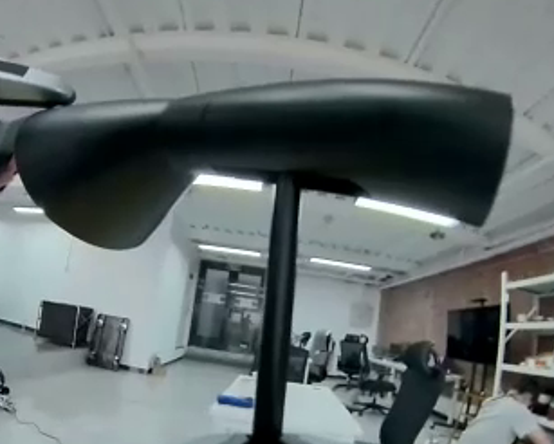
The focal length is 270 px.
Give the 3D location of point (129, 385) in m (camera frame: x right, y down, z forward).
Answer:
(-2.053, 2.115, 2.937)

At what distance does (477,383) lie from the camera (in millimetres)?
2575

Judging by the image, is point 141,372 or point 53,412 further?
point 141,372

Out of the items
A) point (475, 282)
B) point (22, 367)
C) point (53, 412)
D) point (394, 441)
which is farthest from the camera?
point (475, 282)

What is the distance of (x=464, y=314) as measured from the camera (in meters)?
3.103

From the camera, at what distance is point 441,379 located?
0.948 meters

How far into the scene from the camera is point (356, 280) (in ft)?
16.441

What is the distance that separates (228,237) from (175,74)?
3.133 meters

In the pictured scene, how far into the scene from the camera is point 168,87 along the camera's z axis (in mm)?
2230

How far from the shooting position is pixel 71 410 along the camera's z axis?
1.750 metres

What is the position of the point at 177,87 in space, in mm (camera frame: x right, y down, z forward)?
(-806, -1161, 2234)

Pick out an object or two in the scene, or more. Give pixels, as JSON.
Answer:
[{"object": "stem", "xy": [277, 304]}]

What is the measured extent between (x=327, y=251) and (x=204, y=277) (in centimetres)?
225.7

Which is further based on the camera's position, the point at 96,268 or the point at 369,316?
the point at 369,316

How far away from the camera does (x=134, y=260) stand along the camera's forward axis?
13.184 ft

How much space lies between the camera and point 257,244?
4768mm

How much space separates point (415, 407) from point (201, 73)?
8.521ft

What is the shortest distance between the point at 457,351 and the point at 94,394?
4669 mm
